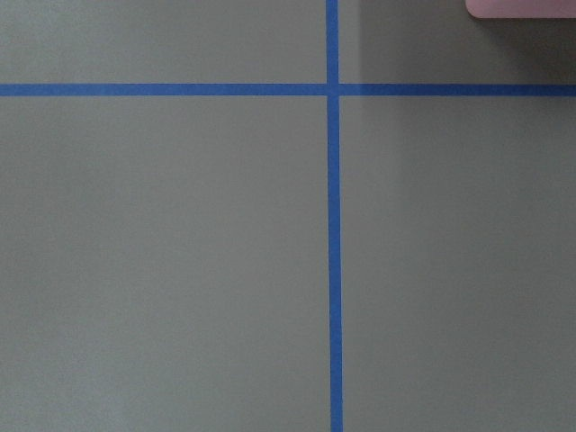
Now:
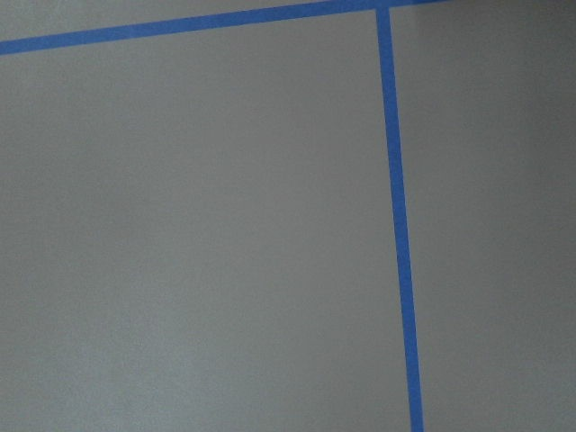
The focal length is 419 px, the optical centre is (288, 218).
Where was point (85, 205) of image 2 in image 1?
[35, 246]
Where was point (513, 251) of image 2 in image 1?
[438, 324]
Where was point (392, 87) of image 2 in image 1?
[337, 165]
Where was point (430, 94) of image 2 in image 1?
[371, 174]
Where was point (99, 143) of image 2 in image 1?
[57, 188]
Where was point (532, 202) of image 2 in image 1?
[456, 280]
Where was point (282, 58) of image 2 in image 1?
[240, 128]
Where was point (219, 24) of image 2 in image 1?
[185, 92]
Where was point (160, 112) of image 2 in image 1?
[120, 166]
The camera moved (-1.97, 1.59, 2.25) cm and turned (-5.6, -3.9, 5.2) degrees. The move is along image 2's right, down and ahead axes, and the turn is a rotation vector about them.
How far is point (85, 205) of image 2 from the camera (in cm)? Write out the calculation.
Match in image 1: (35, 246)
Lens distortion: small
With the camera's turn undone = (35, 246) rotated by (5.6, 3.9, -5.2) degrees = (75, 225)
Disparity in y = 225 - 205 = 20 px
Pixels from centre = 225 - 218 = 7 px
Depth = (focal length * move down - pixels from centre * move ahead) / disparity = (419 * 1.59 - 7 * 2.25) / 20 = (666.21 - 15.75) / 20 = 650.46 / 20 = 32.5 cm
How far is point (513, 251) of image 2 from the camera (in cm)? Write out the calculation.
Match in image 1: (438, 324)
Lens distortion: small
With the camera's turn undone = (438, 324) rotated by (5.6, 3.9, -5.2) degrees = (475, 268)
Disparity in x = 475 - 513 = -38 px
Pixels from centre = 475 - 288 = 187 px
Depth = (focal length * move right - pixels from centre * move ahead) / disparity = (419 * (-1.97) - 187 * 2.25) / (-38) = (-825.43 - 420.75) / (-38) = -1246.18 / (-38) = 32.8 cm
